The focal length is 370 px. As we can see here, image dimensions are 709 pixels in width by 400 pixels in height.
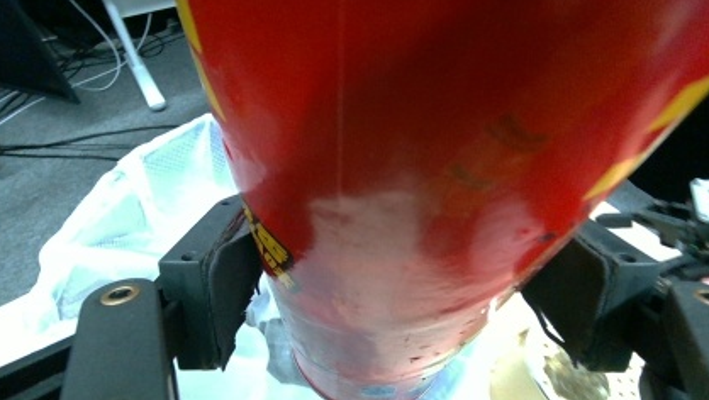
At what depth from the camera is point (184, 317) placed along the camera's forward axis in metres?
0.073

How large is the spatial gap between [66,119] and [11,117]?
233 mm

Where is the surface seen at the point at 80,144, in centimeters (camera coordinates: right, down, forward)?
(-113.7, -22.9, 151.5)

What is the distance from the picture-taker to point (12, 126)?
1555mm

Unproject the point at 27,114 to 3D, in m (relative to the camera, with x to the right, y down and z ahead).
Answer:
(-1.435, -0.376, 1.604)

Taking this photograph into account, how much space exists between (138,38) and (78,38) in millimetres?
260

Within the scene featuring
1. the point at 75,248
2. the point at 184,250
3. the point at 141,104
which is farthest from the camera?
the point at 141,104

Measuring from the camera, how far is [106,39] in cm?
180.0

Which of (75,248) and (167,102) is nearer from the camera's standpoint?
(75,248)

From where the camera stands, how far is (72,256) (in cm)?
18.9

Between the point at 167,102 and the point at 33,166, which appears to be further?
the point at 167,102

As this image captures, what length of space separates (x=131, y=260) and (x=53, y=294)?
0.049 m

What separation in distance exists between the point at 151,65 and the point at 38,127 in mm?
591

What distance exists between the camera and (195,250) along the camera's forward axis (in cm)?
7.4

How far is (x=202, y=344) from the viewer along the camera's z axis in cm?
7.5

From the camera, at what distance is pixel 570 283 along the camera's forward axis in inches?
3.19

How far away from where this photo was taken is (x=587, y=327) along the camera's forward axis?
0.076 m

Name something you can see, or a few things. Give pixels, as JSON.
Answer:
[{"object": "red can", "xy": [419, 165]}]
